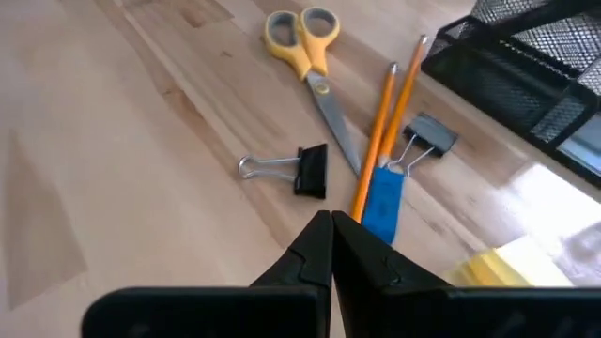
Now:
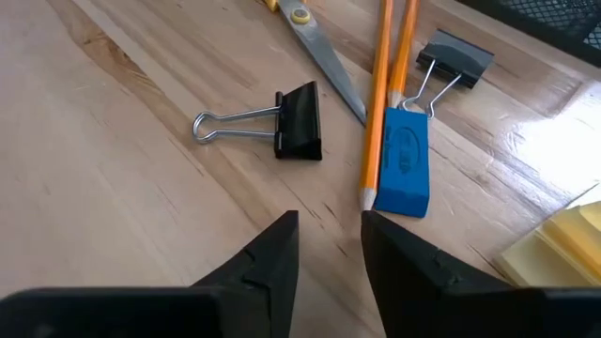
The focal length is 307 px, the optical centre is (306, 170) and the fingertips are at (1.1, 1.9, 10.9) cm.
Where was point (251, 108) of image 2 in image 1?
[280, 156]
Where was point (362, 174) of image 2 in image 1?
[351, 213]
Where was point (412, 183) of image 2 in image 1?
[385, 223]
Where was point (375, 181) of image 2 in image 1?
[359, 219]
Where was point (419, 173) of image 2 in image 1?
[391, 216]
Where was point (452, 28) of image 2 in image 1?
[434, 107]
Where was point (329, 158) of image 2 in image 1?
[330, 199]
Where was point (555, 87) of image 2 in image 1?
[504, 163]
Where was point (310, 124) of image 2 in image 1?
[320, 174]
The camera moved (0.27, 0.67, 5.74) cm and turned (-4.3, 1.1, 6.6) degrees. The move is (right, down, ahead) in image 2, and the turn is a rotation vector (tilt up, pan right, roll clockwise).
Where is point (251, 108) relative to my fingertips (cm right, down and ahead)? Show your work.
Match in image 1: (280, 156)
Lens distortion: small
With the camera's turn undone = (280, 156) rotated by (4.3, -1.1, -6.6) degrees = (271, 136)
Shift in y = 136 - 108 = 28 px
Pixels from centre = 136 - 170 = -34 px
Depth = (focal length × move down - pixels from centre × move ahead) / shift = (307 × 0.67 - (-34) × 5.74) / 28 = (205.69 - (-195.16)) / 28 = 400.85 / 28 = 14.3 cm
Right of the camera = (x - centre x) × depth / focal length = (251 - 306) × 14.3 / 307 = -2.6 cm
Down from the camera = (y - centre y) × depth / focal length = (108 - 170) × 14.3 / 307 = -2.9 cm
From the fingertips = (right, down, depth) - fingertips = (-2.6, -2.9, 14.3) - (1.1, 1.9, 10.9) = (-3.7, -4.8, 3.4) cm
Is that point where the fingertips would close? no
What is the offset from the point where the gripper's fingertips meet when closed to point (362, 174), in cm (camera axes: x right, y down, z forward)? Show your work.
Match in image 1: (351, 213)
Lens distortion: small
With the camera's turn undone = (351, 213) rotated by (4.3, -1.1, -6.6) degrees = (348, 185)
Shift in x = 348 - 362 = -14 px
Pixels from centre = 348 - 306 = 42 px
Depth = (focal length × move right - pixels from centre × move ahead) / shift = (307 × 0.27 - 42 × 5.74) / (-14) = (82.89 - 241.08) / (-14) = -158.19 / (-14) = 11.3 cm
Right of the camera = (x - centre x) × depth / focal length = (362 - 306) × 11.3 / 307 = 2.1 cm
Down from the camera = (y - centre y) × depth / focal length = (174 - 170) × 11.3 / 307 = 0.1 cm
From the fingertips = (right, down, depth) - fingertips = (2.1, 0.1, 11.3) - (1.1, 1.9, 10.9) = (1.0, -1.8, 0.4) cm
Is that point where the fingertips would close? maybe
